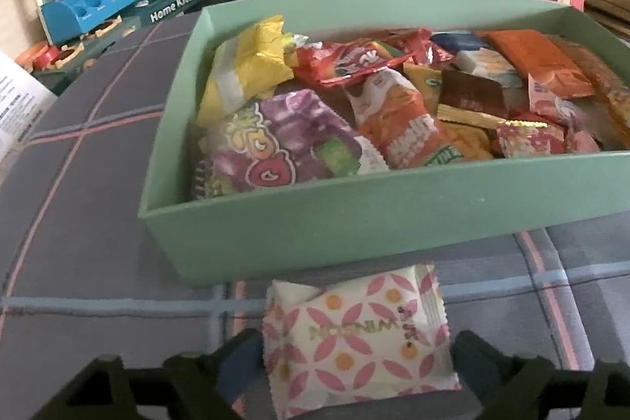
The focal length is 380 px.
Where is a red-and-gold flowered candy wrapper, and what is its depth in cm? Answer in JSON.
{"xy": [368, 337], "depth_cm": 12.7}
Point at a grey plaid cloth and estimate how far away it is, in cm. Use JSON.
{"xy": [62, 280], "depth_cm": 17.6}
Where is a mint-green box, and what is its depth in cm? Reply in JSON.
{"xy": [320, 223], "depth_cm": 15.8}
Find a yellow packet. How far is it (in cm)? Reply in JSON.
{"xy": [249, 66], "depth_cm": 22.0}
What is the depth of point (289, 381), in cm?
12.7
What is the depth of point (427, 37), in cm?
29.8
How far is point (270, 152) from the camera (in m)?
0.195
